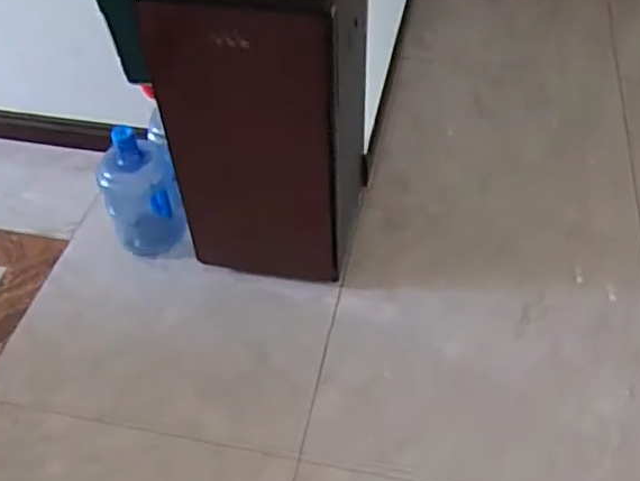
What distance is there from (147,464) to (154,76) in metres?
0.847

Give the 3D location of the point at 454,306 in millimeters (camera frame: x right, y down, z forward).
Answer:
(339, 167, 1724)

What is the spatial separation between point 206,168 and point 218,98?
218 mm

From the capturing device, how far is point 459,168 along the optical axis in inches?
81.46

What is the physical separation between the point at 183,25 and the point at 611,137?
4.707ft

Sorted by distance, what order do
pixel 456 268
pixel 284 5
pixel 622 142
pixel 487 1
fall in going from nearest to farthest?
pixel 284 5, pixel 456 268, pixel 622 142, pixel 487 1

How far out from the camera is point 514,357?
1.611m

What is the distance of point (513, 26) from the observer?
2.564 m

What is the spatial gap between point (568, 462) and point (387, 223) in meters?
0.778

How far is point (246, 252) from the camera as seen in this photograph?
1.758 m

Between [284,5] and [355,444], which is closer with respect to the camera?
[284,5]

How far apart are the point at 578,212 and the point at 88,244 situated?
139.7cm

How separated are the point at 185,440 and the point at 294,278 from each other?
481 mm

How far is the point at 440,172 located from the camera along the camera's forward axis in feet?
6.737

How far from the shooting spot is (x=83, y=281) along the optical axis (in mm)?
1859

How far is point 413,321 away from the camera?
1.696 m

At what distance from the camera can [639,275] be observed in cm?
176.4

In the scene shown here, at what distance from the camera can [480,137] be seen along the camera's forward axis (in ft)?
7.101

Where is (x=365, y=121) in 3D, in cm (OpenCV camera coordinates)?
(12.5, -32.8, 186.8)

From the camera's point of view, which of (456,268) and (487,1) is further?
(487,1)

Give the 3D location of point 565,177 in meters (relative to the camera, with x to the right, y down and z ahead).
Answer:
(0.734, -0.189, 2.031)

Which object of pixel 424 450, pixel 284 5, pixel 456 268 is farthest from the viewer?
pixel 456 268
